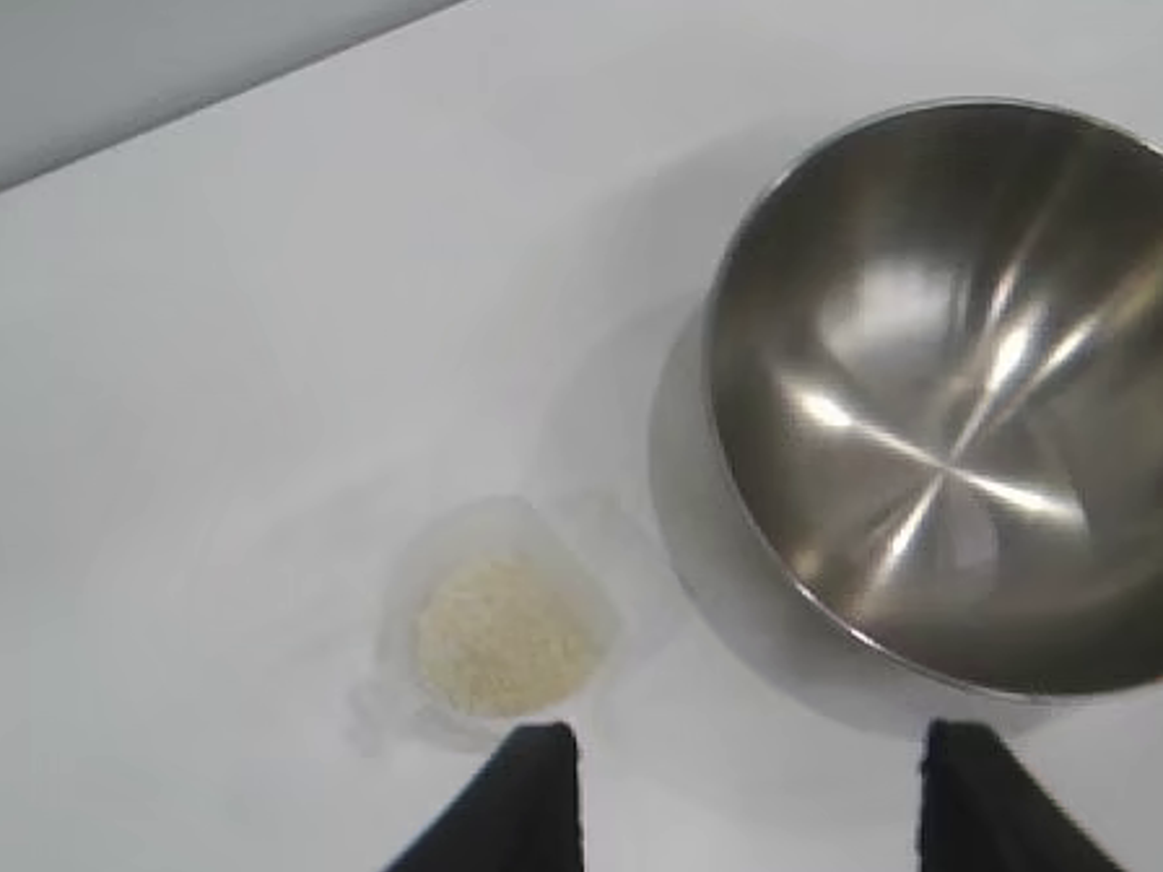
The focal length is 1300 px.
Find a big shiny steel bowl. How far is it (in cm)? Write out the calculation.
Position in the image: (1026, 413)
Opposite edges: (889, 653), (1144, 143)
Apparent size = sqrt((1144 - 889)^2 + (653 - 143)^2) = 570 px
Real size ≈ 20.2 cm
Distance from the camera = focal length * real size / apparent size = 1300 * 20.2 / 570 = 46.1 cm
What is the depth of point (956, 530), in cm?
49.3
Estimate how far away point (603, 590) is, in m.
0.465
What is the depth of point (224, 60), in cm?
51.4
